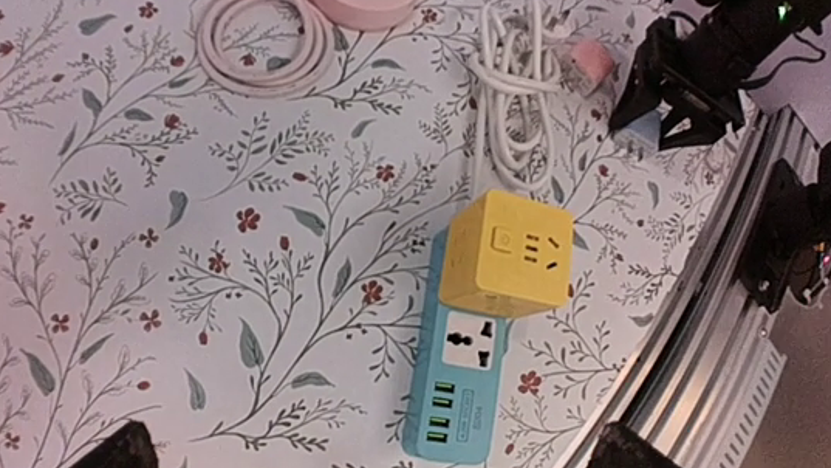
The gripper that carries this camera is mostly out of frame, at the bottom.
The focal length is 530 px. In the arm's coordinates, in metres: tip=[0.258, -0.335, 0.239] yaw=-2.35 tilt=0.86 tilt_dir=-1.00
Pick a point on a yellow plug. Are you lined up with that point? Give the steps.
Yellow plug: at (509, 244)
Spot straight below the gripper: (283, 418)
Gap right in the picture ~ 0.112 m
Gap up in the picture ~ 0.094 m
Picture right, in the arm's axes = (cos(yaw), sin(yaw)) = (cos(-2.35), sin(-2.35)) = (-0.703, -0.711)
Picture up, in the arm's axes = (-sin(yaw), cos(yaw)) = (0.711, -0.703)
Move = gap right * picture right + gap up * picture up = 0.112 * (-0.703, -0.711) + 0.094 * (0.711, -0.703) = (-0.012, -0.146) m
Target = tip + move = (0.258, -0.335) + (-0.012, -0.146) = (0.246, -0.481) m
Distance to move = sqrt((-0.012)**2 + (-0.146)**2) = 0.146 m
Lined up (within 0.02 m)? 0.146 >= 0.02, so no
